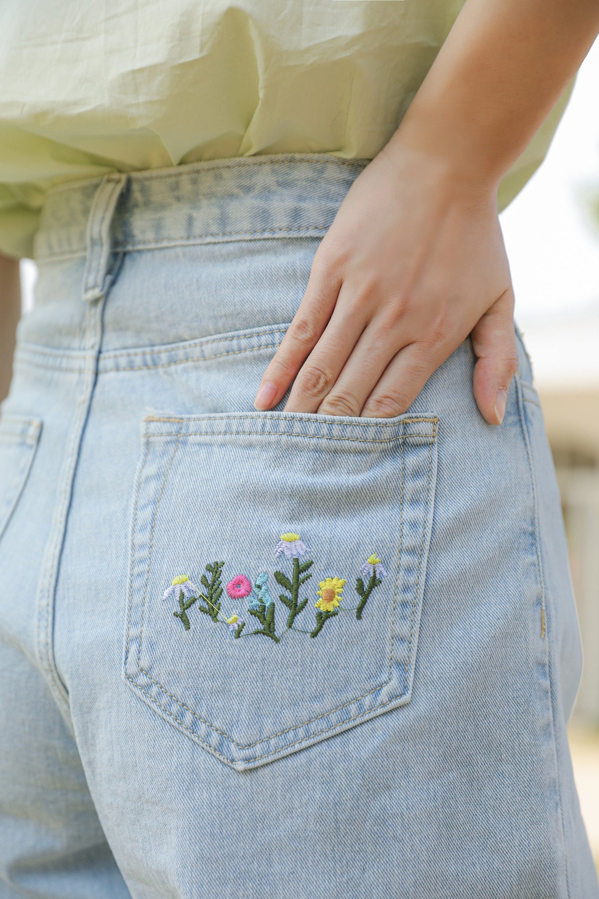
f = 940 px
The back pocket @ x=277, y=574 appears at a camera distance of 394 millimeters.
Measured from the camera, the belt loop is 469 millimeters away.
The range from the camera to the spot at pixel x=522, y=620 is 403 millimeters.
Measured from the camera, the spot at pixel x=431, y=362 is 415 millimeters away.
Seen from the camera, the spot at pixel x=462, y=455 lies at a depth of 410 millimeters.
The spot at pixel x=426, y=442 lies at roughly 406 millimeters from the camera.
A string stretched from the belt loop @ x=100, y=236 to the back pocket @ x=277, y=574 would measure 197 millimeters.
